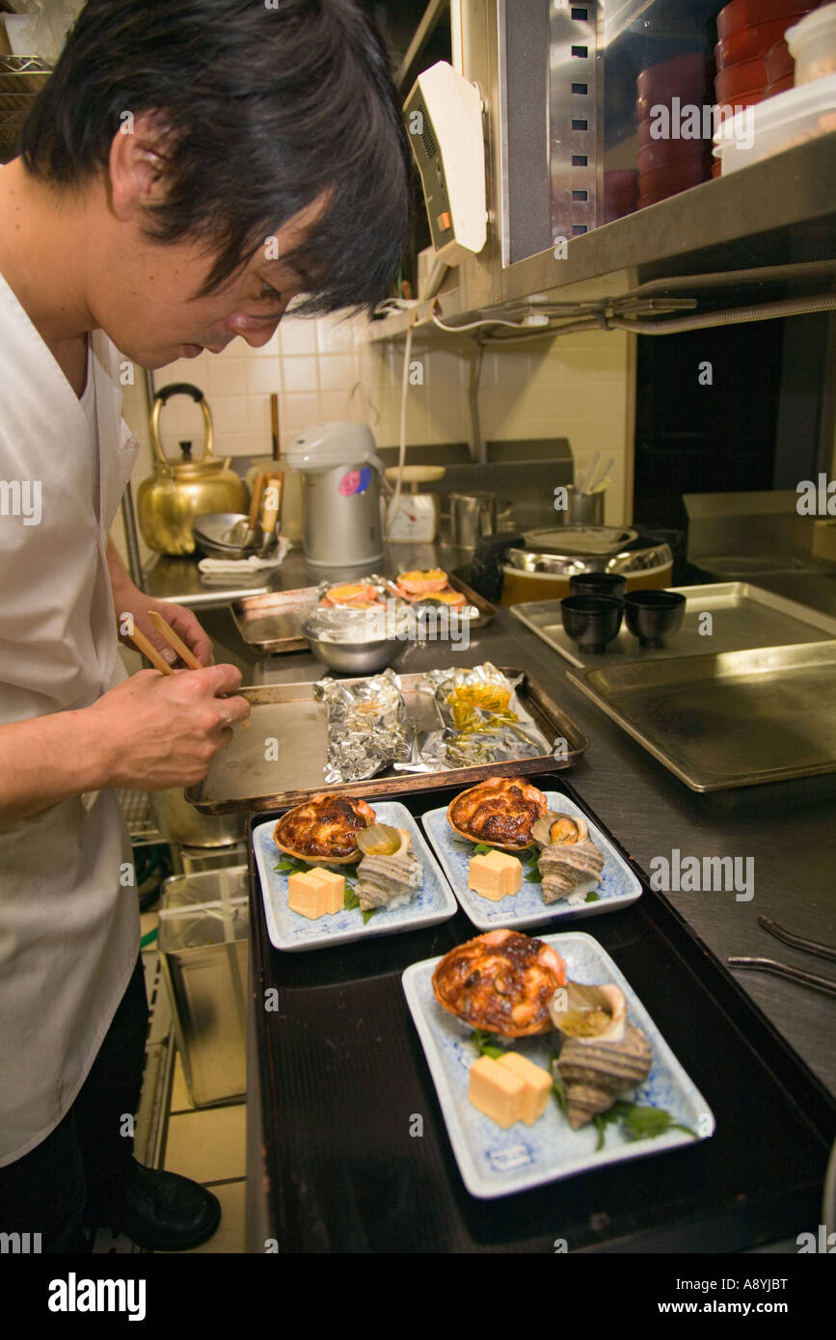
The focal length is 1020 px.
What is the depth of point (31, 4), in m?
1.424
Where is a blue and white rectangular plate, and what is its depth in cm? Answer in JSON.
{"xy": [553, 1130], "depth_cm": 73.3}
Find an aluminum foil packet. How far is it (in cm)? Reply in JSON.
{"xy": [478, 720], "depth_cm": 121.9}
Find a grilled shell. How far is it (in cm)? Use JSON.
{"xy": [499, 982], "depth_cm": 80.2}
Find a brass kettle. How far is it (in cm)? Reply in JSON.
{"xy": [184, 484], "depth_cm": 216.0}
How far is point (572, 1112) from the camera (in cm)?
73.0
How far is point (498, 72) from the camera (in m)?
1.116
